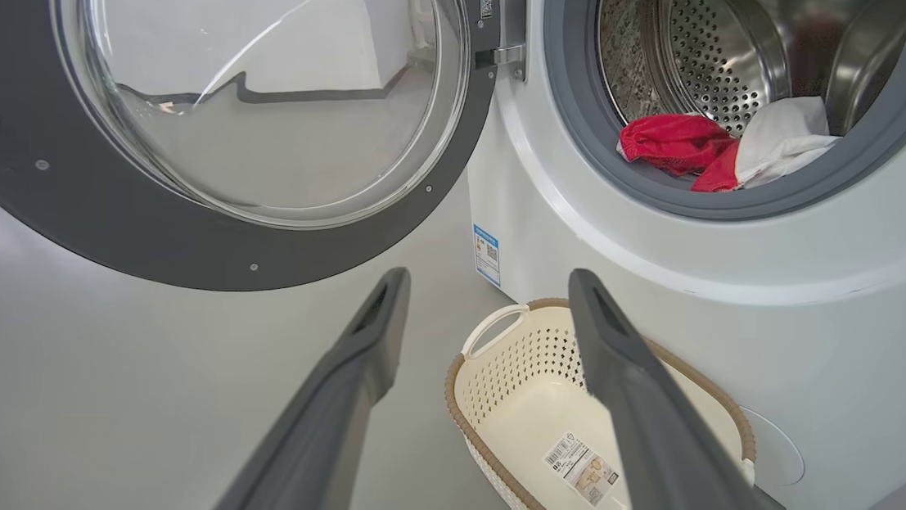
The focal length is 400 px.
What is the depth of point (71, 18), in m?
0.252
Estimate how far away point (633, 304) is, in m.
0.474
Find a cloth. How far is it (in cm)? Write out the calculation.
Position in the image: (787, 138)
Opposite edges: (736, 158), (826, 117)
Size in the image = sqrt((826 - 736)^2 + (158 - 117)^2) = 99 px
True size: about 9.2 cm
Distance = focal length * true size / size in the image = 400 * 9.2 / 99 = 37.2 cm
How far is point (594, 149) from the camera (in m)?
0.451
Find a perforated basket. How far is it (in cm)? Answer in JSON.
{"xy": [521, 404], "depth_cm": 57.5}
